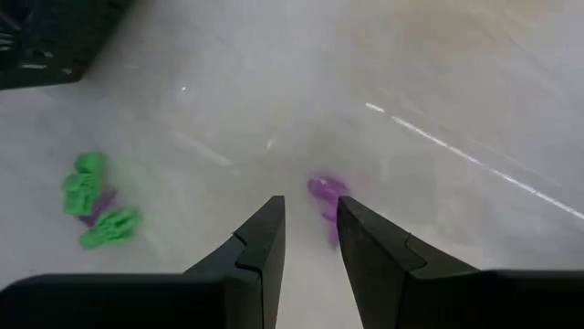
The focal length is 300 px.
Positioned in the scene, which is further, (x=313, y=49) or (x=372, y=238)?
(x=313, y=49)

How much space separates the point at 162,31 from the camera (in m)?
0.163

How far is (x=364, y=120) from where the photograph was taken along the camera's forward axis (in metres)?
0.153

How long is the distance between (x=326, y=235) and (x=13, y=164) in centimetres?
19.5

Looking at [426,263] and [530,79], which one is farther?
[530,79]

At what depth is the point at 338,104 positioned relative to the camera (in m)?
0.154

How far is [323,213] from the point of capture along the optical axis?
0.160 m

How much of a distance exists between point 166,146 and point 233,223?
0.057 meters

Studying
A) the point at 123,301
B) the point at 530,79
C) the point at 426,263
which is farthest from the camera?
the point at 530,79

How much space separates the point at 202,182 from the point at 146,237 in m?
0.048

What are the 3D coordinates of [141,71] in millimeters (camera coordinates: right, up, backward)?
(-83, 51, -166)

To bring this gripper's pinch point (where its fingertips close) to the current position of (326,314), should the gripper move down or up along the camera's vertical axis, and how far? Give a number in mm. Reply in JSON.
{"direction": "down", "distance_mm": 66}

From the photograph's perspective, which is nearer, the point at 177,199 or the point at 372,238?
the point at 372,238

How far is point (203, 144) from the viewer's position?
0.165 meters

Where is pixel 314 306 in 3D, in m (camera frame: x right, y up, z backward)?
(0.013, -0.080, -0.164)

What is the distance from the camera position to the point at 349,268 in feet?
0.307

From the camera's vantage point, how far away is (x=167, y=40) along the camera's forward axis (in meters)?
0.163

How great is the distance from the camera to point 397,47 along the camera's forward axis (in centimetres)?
14.9

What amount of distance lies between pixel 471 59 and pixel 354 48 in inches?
2.24

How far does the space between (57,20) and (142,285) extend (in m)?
0.145

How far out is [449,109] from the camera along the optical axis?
5.81 inches

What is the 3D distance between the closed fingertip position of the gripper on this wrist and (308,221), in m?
0.054

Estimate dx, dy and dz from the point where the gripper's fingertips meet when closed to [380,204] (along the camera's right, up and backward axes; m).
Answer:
(0.037, -0.003, -0.046)

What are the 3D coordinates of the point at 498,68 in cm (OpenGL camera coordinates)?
(10.1, 4.5, -14.3)

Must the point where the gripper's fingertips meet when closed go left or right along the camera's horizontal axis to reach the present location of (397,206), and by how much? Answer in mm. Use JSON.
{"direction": "right", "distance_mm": 45}

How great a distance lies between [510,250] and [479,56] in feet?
0.323

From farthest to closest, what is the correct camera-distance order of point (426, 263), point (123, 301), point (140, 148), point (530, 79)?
point (140, 148)
point (530, 79)
point (426, 263)
point (123, 301)
